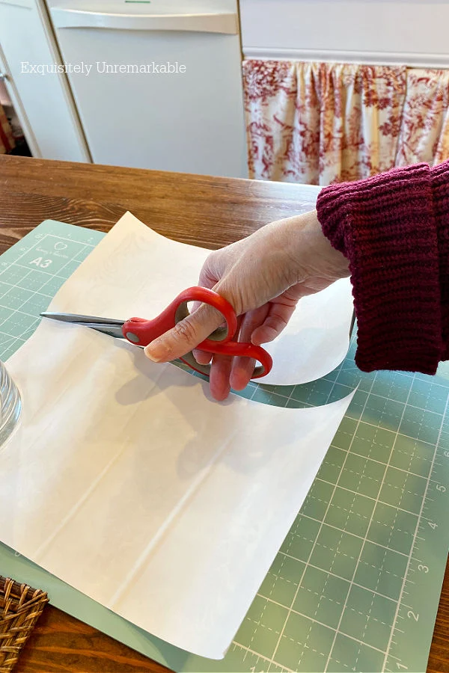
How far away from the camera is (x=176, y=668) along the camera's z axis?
39cm

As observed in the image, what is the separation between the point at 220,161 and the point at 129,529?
4.54 feet

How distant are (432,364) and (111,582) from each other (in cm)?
34

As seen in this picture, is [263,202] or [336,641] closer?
[336,641]

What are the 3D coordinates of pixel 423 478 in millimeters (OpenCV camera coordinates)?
(180, 129, 474)

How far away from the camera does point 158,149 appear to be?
1.71 metres

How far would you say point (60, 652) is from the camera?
0.40 metres

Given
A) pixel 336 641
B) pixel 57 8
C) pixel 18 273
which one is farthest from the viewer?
pixel 57 8

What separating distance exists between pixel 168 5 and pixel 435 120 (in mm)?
758

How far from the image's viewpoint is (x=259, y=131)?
1479 millimetres

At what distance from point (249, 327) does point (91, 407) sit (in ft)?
0.71

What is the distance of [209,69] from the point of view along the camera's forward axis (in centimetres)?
146

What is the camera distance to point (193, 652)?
377 mm

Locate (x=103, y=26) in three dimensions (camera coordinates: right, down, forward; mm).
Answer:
(-342, -878, 1481)

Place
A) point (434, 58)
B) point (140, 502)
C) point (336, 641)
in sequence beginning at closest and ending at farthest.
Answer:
point (336, 641)
point (140, 502)
point (434, 58)

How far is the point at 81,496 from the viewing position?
1.58ft

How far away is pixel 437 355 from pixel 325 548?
0.20 m

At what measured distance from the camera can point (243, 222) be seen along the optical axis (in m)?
0.78

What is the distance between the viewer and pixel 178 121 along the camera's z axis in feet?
5.28

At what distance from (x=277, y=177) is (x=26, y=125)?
3.37 ft

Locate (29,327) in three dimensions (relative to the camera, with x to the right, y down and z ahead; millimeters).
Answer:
(-248, -12, 665)

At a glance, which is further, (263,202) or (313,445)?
(263,202)

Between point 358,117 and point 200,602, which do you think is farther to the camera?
point 358,117
